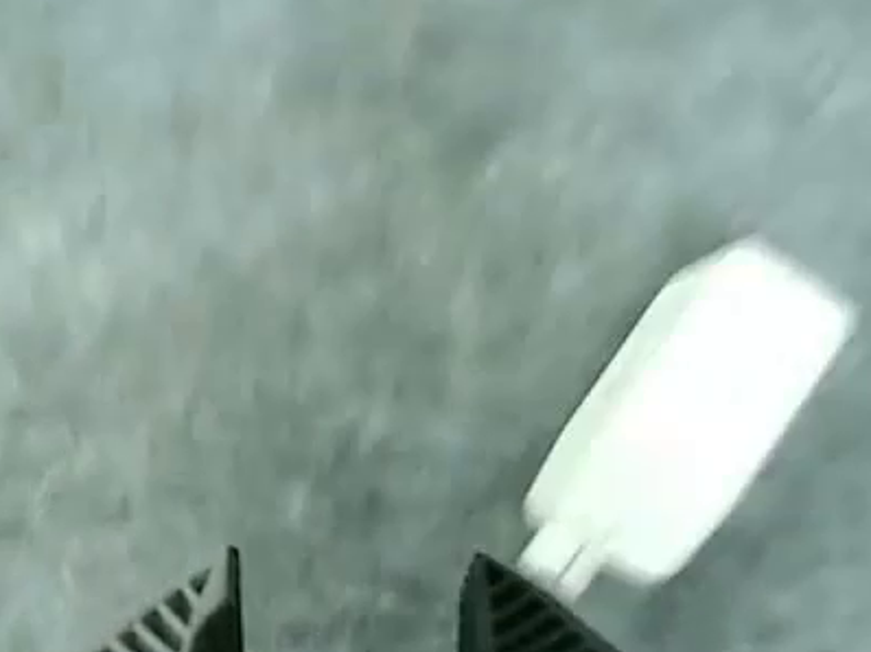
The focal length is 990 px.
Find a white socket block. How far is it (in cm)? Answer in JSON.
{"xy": [694, 416], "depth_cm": 14.5}
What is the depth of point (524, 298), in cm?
17.0
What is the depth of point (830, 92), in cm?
17.5
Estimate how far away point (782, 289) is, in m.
0.147
